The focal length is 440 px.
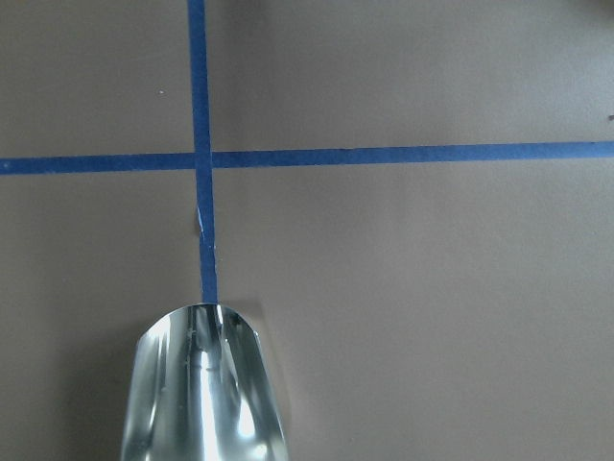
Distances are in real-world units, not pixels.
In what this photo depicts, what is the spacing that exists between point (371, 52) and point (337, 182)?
8.3 centimetres

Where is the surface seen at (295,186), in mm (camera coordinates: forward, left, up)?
(279, 8, 27)

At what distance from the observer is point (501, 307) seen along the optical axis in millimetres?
294

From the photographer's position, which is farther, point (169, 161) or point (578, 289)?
point (578, 289)

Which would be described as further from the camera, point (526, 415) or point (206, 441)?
point (526, 415)

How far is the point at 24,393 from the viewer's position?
284 millimetres

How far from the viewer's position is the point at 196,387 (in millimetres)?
266

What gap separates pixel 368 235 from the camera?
0.285 metres

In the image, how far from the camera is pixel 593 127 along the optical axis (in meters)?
0.285

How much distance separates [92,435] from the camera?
11.36 inches

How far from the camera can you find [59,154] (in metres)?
0.271

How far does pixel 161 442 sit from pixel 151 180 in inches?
6.15

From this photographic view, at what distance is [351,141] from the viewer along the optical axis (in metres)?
0.278

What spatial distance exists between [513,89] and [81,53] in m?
0.267

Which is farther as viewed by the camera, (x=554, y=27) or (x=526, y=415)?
(x=526, y=415)

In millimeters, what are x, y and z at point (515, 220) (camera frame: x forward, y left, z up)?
(288, -135, 6)

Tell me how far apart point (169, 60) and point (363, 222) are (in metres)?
0.155

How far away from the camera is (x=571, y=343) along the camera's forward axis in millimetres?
299

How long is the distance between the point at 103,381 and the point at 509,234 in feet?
0.919

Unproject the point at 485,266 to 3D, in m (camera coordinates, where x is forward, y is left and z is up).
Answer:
(0.291, -0.116, -0.025)

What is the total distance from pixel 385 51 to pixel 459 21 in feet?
0.163
